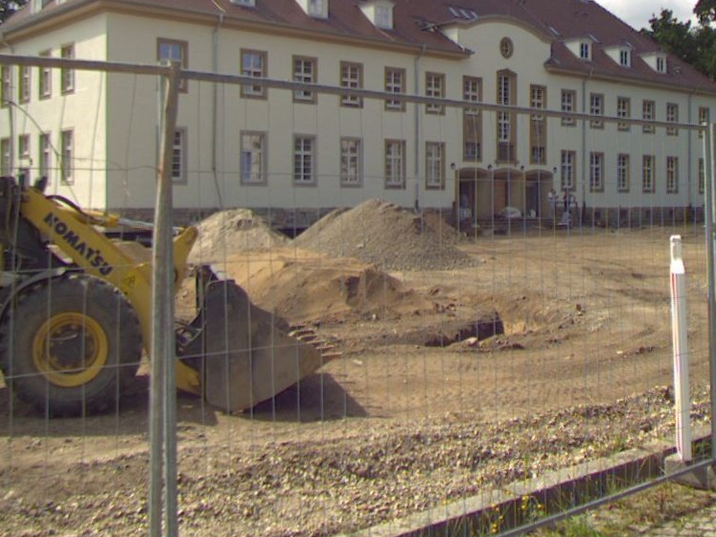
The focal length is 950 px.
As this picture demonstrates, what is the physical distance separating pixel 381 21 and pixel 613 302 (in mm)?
35482

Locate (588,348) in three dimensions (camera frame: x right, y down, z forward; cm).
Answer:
(273, 90, 1123)

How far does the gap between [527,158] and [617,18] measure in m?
21.1

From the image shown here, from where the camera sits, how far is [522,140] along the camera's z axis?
56322mm

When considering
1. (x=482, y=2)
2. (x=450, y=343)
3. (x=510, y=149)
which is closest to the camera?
(x=450, y=343)

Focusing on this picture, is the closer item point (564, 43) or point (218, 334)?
point (218, 334)

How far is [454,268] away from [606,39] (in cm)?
4474

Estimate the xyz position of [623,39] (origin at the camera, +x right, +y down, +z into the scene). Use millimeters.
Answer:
(19401, -15983, 67682)

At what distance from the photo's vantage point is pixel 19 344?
22.2ft

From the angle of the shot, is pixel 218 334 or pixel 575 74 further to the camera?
pixel 575 74

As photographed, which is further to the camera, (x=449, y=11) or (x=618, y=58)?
(x=618, y=58)

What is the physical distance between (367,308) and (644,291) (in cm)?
712

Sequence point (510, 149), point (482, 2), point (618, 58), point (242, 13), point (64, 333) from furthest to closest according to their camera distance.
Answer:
point (618, 58) → point (482, 2) → point (510, 149) → point (242, 13) → point (64, 333)

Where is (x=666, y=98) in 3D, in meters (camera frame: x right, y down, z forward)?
(21.76, -11.51, 65.65)

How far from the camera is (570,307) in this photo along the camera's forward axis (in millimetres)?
15956

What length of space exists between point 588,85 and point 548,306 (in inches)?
1788

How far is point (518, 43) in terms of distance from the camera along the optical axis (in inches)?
2192

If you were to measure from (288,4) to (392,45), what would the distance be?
19.9 ft

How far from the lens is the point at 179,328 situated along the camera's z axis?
7.83 meters

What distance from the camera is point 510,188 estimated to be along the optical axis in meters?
56.6

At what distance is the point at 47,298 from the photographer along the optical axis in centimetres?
676

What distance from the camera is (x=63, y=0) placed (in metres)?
43.8

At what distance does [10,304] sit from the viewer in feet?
22.5
